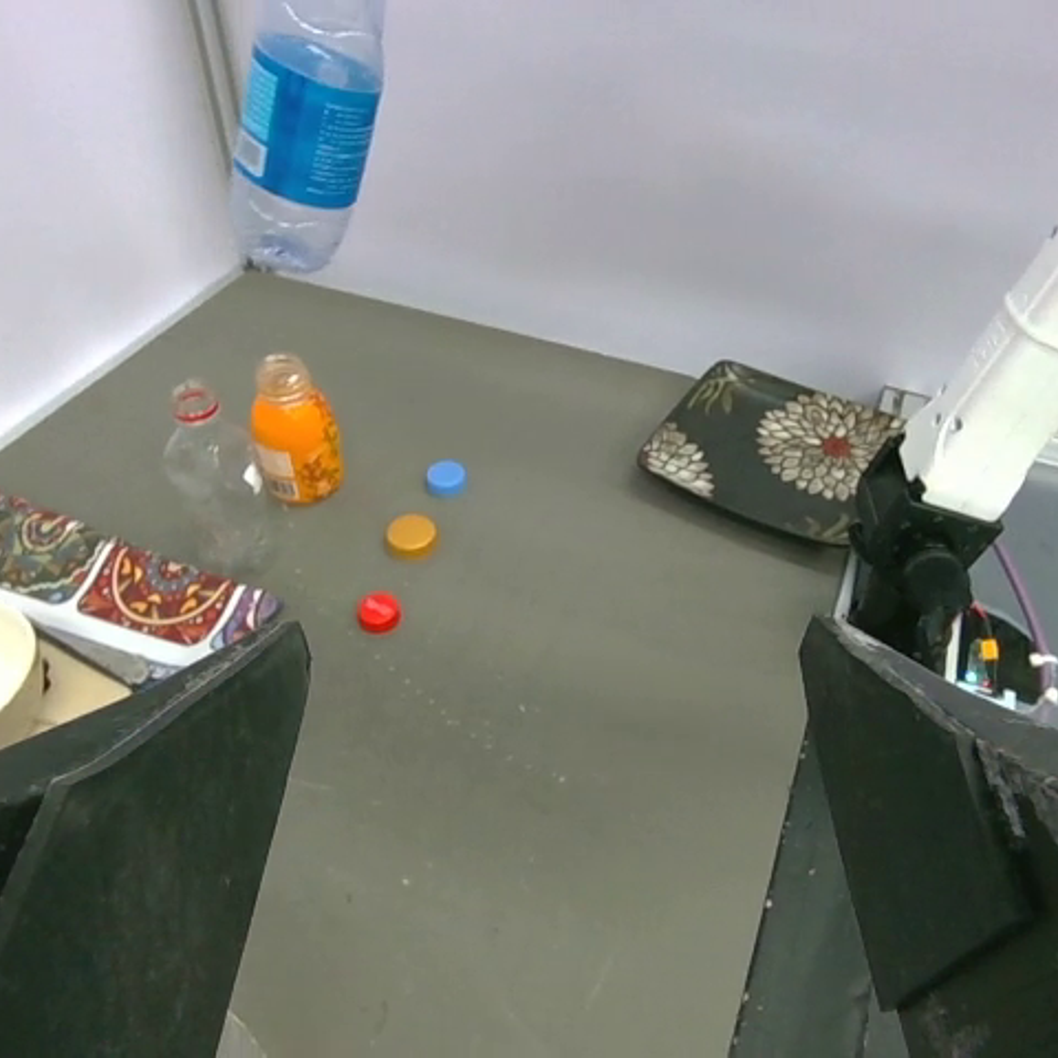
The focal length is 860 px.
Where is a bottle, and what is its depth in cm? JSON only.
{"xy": [316, 60], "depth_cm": 40.9}
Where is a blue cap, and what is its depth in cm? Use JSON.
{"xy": [441, 474], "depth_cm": 72.8}
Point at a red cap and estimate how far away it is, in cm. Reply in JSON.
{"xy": [380, 611], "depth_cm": 61.3}
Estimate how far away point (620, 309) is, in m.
0.882
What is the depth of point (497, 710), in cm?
57.1
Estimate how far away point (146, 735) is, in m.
0.095
